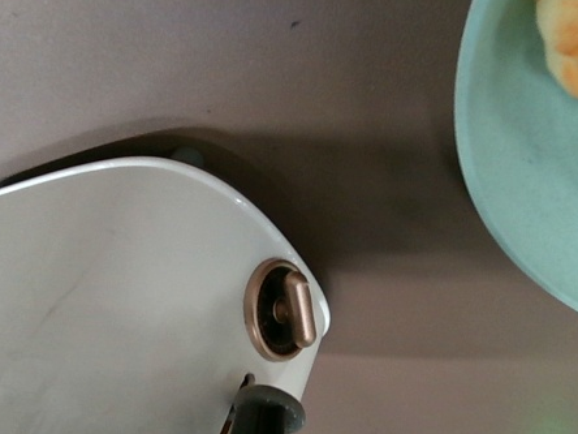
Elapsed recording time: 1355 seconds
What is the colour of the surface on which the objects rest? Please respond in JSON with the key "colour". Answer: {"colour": "greyish brown"}
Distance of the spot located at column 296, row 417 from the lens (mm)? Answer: 155 mm
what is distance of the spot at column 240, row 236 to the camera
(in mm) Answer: 187 mm
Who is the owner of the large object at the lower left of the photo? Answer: The owner of that object cannot be determined from the photo.
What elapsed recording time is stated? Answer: The stated elapsed recording time is 1355 seconds.
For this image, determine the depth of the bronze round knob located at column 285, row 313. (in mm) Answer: 191 mm
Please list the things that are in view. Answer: White object with bronze knob, pale teal plate, golden-brown food, dark gripper tip
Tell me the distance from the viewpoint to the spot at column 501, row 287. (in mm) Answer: 207 mm
